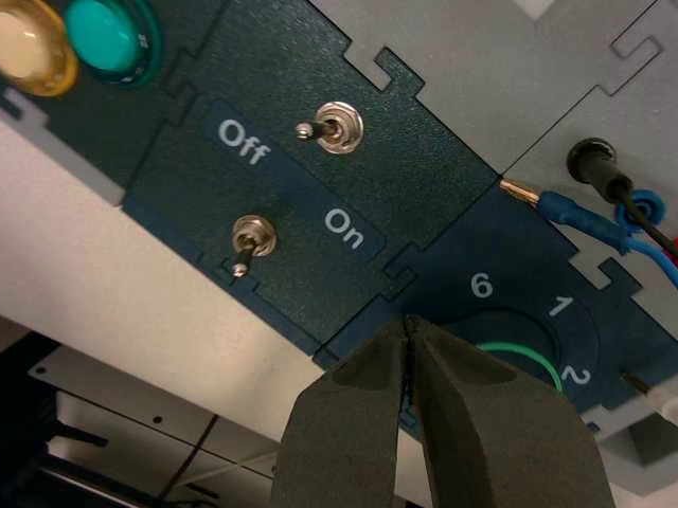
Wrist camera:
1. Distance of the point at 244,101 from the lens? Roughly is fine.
0.16 metres
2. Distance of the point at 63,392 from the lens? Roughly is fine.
0.54 metres
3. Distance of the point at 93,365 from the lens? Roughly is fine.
0.57 metres
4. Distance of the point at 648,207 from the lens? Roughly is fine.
0.13 metres
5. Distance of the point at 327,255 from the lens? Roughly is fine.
0.17 metres
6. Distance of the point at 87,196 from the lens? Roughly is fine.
0.31 metres
